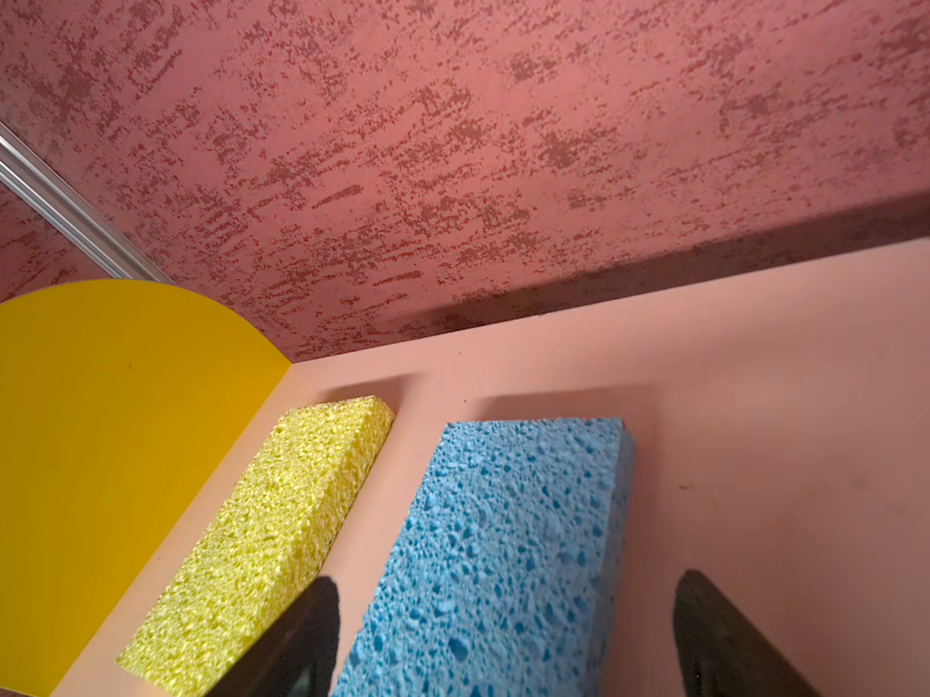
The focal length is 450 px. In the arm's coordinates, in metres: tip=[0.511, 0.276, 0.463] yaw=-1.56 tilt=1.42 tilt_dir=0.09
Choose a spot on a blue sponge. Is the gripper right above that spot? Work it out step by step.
Blue sponge: at (474, 666)
Going straight down, the gripper lands at: (547, 650)
Offset right in the image ≈ -0.020 m
Offset up in the image ≈ 0.001 m
Image right, in the arm's axes = (cos(yaw), sin(yaw)) = (cos(-1.56), sin(-1.56)) = (0.011, -1.000)
Image up, in the arm's axes = (-sin(yaw), cos(yaw)) = (1.000, 0.011)
Move = offset right × image right + offset up × image up = -0.020 × (0.011, -1.000) + 0.001 × (1.000, 0.011) = (0.001, 0.020) m
Goal = tip + move = (0.511, 0.276) + (0.001, 0.020) = (0.512, 0.296) m
Distance to move = √(0.001² + 0.020²) = 0.02002 m
Lined up (within 0.02 m)? 0.02002 ≥ 0.02, so no
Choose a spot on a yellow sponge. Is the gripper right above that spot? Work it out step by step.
Yellow sponge: at (256, 558)
Going straight down, the gripper lands at: (547, 650)
Offset right in the image ≈ -0.119 m
Offset up in the image ≈ 0.053 m
Image right, in the arm's axes = (cos(yaw), sin(yaw)) = (cos(-1.56), sin(-1.56)) = (0.011, -1.000)
Image up, in the arm's axes = (-sin(yaw), cos(yaw)) = (1.000, 0.011)
Move = offset right × image right + offset up × image up = -0.119 × (0.011, -1.000) + 0.053 × (1.000, 0.011) = (0.052, 0.120) m
Goal = tip + move = (0.511, 0.276) + (0.052, 0.120) = (0.563, 0.396) m
Distance to move = √(0.052² + 0.120²) = 0.131 m
Lined up (within 0.02 m)? 0.131 ≥ 0.02, so no
